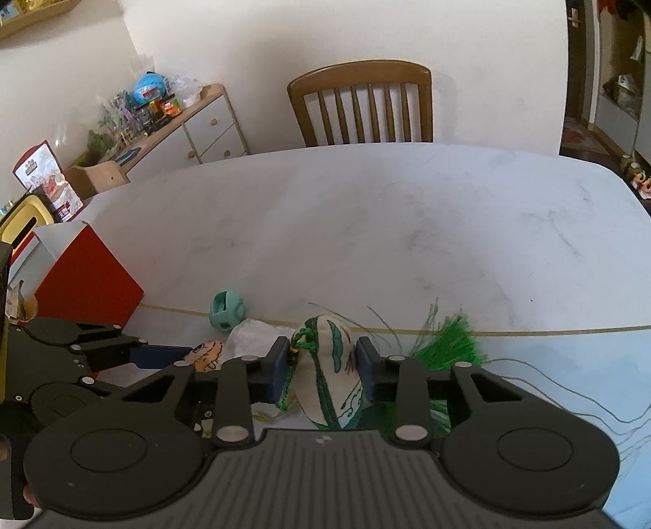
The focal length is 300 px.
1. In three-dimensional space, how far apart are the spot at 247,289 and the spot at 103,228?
42.1 cm
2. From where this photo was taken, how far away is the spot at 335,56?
83.4 cm
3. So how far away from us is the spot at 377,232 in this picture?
28.5 cm
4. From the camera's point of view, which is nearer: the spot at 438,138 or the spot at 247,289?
the spot at 247,289
